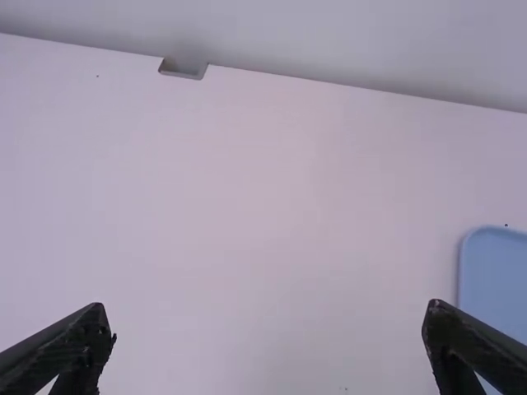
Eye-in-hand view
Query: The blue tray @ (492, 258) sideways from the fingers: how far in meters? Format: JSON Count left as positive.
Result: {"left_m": -0.225}
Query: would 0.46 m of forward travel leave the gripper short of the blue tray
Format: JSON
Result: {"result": false}
